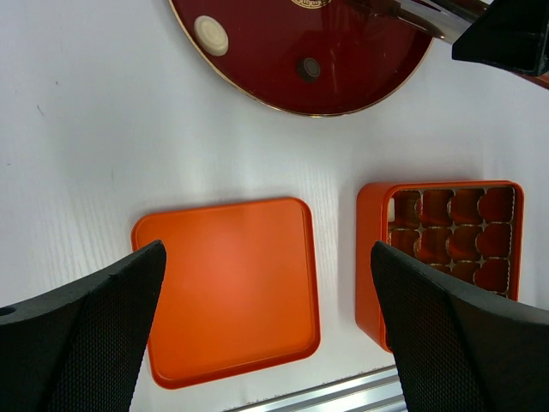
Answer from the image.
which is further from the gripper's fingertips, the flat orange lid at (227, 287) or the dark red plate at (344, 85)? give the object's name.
dark red plate
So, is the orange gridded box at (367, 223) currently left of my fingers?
no
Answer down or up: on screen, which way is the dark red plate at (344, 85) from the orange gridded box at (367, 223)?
up
